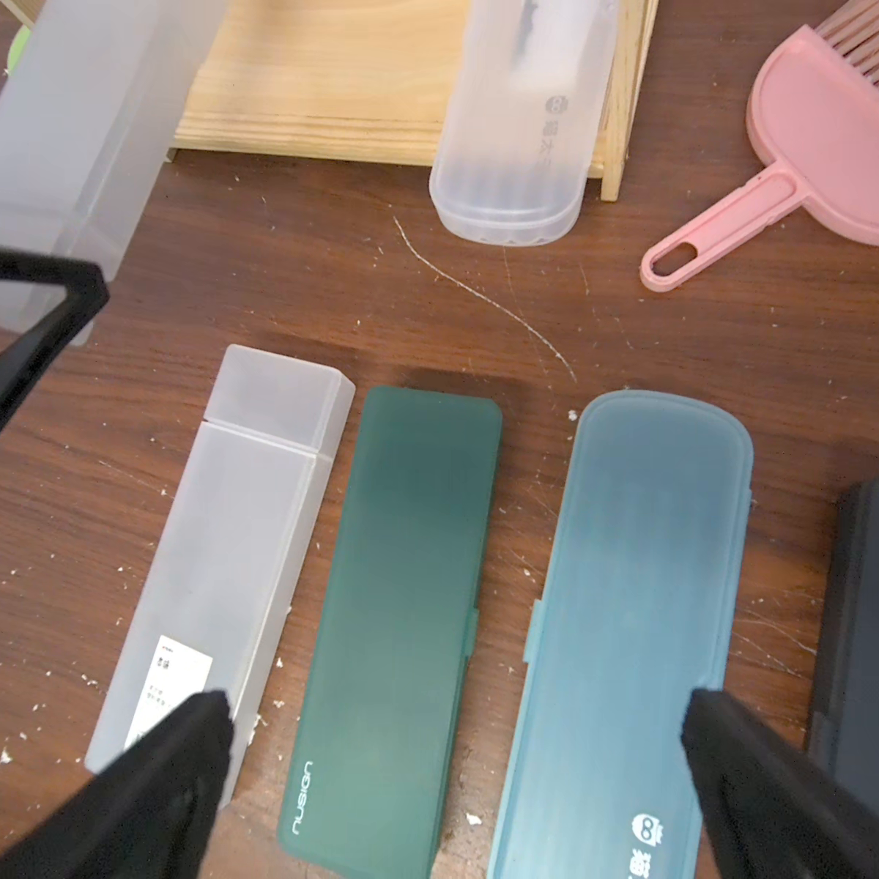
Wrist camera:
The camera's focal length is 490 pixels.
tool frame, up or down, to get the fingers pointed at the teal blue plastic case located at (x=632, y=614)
down
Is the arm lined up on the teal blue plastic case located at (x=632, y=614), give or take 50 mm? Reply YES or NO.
NO
